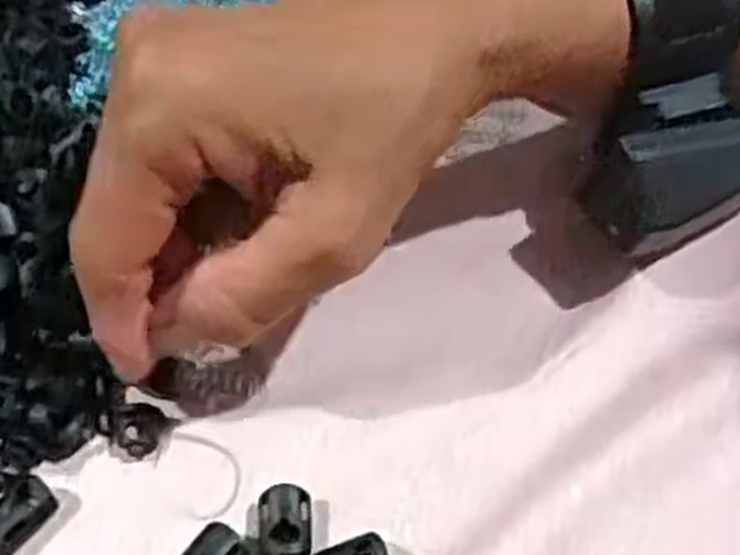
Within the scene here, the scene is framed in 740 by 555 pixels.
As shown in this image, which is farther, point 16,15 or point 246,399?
point 16,15

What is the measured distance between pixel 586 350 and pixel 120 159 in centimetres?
14.9

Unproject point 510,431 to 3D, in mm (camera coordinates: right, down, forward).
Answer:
(41, 45, 286)

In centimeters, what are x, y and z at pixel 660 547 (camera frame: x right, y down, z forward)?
(7.8, 7.2, 26.2)

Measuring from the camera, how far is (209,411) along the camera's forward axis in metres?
0.292

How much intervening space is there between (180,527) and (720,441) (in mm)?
154

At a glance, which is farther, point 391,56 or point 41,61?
point 41,61

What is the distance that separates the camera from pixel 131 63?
0.238 metres

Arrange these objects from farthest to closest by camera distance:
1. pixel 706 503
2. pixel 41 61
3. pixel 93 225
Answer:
pixel 41 61 > pixel 706 503 > pixel 93 225

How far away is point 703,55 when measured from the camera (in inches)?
11.60

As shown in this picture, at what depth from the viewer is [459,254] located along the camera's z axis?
1.068ft

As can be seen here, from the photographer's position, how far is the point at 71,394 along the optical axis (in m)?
0.285

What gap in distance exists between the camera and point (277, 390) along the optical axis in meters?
0.297

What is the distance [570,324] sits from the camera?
0.308 metres

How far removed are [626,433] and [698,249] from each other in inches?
2.95

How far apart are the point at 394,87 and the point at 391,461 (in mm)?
106

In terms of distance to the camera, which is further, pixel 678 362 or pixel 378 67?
pixel 678 362

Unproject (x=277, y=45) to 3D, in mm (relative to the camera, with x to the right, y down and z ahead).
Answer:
(-23, -58, 250)

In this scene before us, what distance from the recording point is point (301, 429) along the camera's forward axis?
28.9cm

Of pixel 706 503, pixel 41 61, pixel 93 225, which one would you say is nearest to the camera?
pixel 93 225

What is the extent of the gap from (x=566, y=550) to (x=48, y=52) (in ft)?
0.792

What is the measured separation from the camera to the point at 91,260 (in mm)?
248

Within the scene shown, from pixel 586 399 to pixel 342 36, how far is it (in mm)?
126
